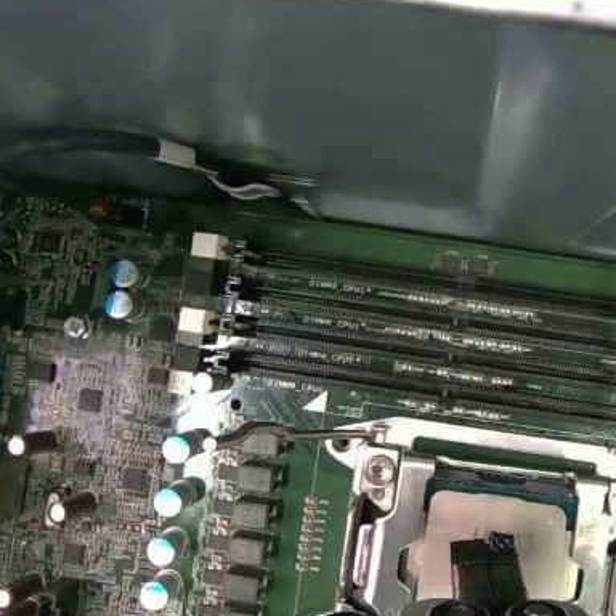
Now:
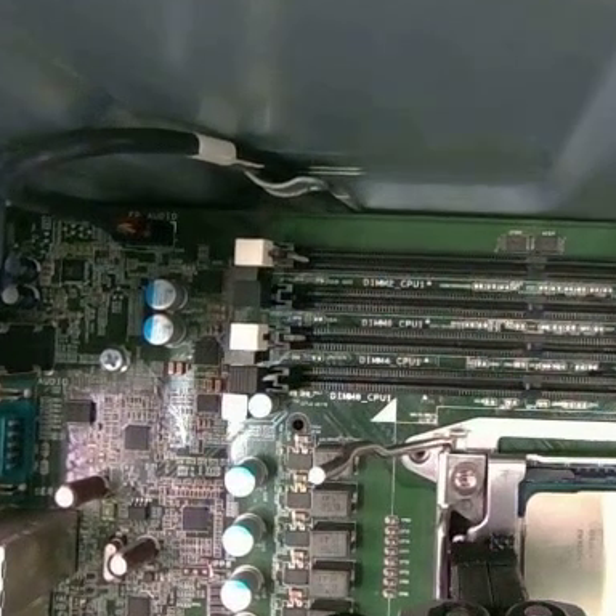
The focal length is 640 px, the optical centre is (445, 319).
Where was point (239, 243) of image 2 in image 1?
[197, 236]
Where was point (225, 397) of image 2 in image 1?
[173, 372]
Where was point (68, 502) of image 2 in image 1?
[19, 451]
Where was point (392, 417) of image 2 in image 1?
[321, 408]
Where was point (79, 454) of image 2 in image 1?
[36, 409]
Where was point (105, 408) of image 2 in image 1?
[64, 370]
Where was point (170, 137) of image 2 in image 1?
[136, 140]
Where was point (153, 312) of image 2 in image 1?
[116, 288]
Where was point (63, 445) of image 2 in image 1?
[22, 399]
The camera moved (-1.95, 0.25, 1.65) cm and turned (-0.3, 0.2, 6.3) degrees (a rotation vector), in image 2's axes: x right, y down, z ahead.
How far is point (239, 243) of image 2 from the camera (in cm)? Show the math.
Match in image 1: (197, 236)
Lens distortion: small
With the camera's turn undone = (197, 236) rotated by (0.3, -0.2, -6.3) degrees = (186, 260)
Parallax in x = 186 - 239 = -53 px
Pixels from centre = 186 - 445 = -259 px
Depth = (focal length × move right - pixels from centre × move ahead) / parallax = (640 × (-1.95) - (-259) × 1.65) / (-53) = (-1248 - (-427.35)) / (-53) = -820.65 / (-53) = 15.5 cm
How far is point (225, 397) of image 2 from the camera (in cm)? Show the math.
Match in image 1: (173, 372)
Lens distortion: small
With the camera's turn undone = (173, 372) rotated by (0.3, -0.2, -6.3) degrees = (178, 398)
Parallax in x = 178 - 225 = -47 px
Pixels from centre = 178 - 445 = -267 px
Depth = (focal length × move right - pixels from centre × move ahead) / parallax = (640 × (-1.95) - (-267) × 1.65) / (-47) = (-1248 - (-440.55)) / (-47) = -807.45 / (-47) = 17.2 cm
